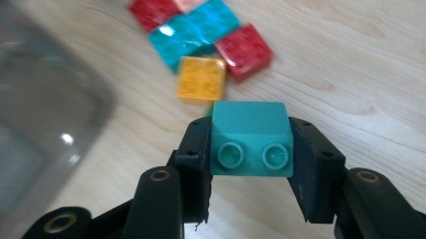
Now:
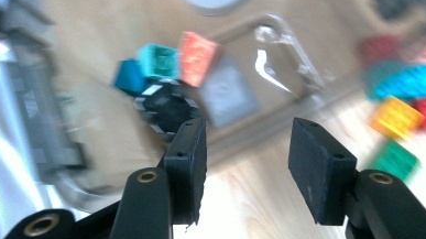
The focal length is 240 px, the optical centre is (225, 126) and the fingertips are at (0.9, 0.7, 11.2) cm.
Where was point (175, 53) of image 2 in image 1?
out of view
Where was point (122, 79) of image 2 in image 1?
out of view
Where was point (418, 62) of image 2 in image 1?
[195, 2]
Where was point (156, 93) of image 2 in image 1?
out of view
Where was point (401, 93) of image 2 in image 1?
[191, 47]
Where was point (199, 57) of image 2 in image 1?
out of view
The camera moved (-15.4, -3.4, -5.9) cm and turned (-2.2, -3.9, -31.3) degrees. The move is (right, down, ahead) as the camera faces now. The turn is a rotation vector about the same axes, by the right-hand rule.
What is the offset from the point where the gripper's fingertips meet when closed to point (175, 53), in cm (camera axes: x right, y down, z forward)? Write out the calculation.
Match in image 1: out of view, so can't triangulate
Estimated depth ≈ 24.6 cm
Right of the camera = (x - centre x) * depth / focal length = (175 - 225) * 24.6 / 240 = -5.1 cm
Down from the camera = (y - centre y) * depth / focal length = (53 - 126) * 24.6 / 240 = -7.5 cm
From the fingertips = (right, down, depth) - fingertips = (-5.1, -7.5, 24.6) - (0.9, 0.7, 11.2) = (-6.0, -8.2, 13.4) cm
Between the fingers? no
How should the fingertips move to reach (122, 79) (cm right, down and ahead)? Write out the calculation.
Match in image 1: out of view, so can't triangulate
Estimated depth ≈ 23.5 cm
Right of the camera = (x - centre x) * depth / focal length = (122 - 225) * 23.5 / 240 = -10.1 cm
Down from the camera = (y - centre y) * depth / focal length = (79 - 126) * 23.5 / 240 = -4.6 cm
From the fingertips = (right, down, depth) - fingertips = (-10.1, -4.6, 23.5) - (0.9, 0.7, 11.2) = (-11.0, -5.3, 12.3) cm
Between the fingers? no
